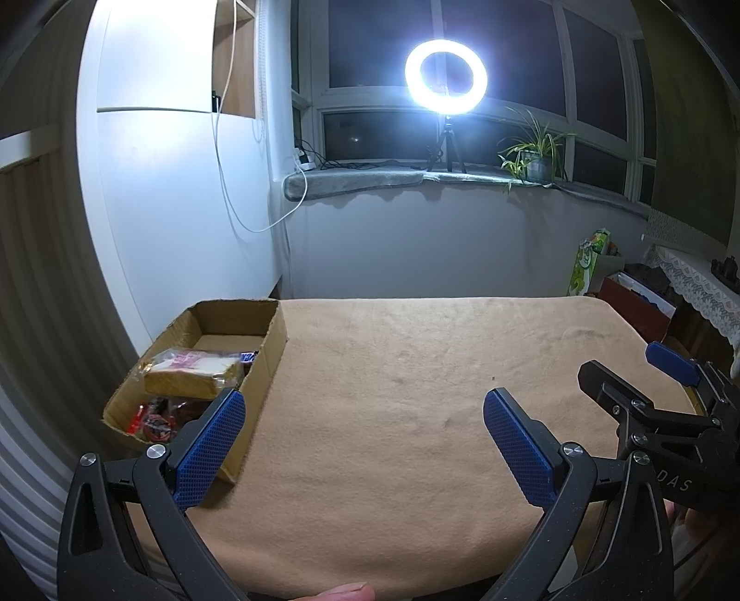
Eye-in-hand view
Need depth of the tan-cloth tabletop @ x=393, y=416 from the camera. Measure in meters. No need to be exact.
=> 0.29 m
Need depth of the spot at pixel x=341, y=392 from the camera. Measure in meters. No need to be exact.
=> 0.33 m
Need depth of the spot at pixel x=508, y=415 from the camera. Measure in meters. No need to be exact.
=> 0.09 m
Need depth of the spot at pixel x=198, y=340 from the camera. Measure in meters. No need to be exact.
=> 0.41 m
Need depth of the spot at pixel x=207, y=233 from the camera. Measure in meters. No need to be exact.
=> 0.47 m
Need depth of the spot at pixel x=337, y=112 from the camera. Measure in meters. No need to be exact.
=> 1.28 m
